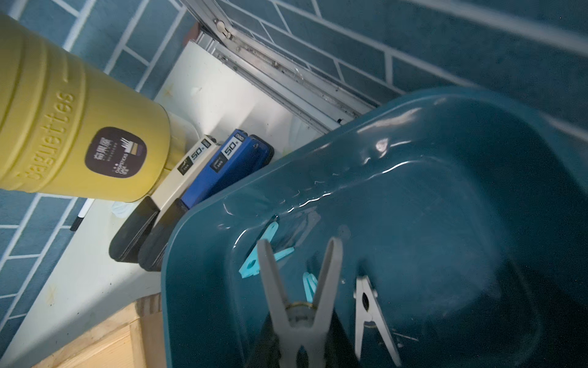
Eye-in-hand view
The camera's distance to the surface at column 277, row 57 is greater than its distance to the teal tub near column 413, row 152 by 122 mm.
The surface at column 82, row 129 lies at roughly 157 mm from the camera.
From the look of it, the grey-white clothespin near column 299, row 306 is 87 mm from the camera.
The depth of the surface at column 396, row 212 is 161 mm.
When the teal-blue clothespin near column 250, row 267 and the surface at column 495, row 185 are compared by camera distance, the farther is the teal-blue clothespin near column 250, row 267.
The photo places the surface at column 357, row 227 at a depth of 171 mm.
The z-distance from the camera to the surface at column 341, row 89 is 240 mm.
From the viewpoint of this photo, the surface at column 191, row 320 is 167 mm away.
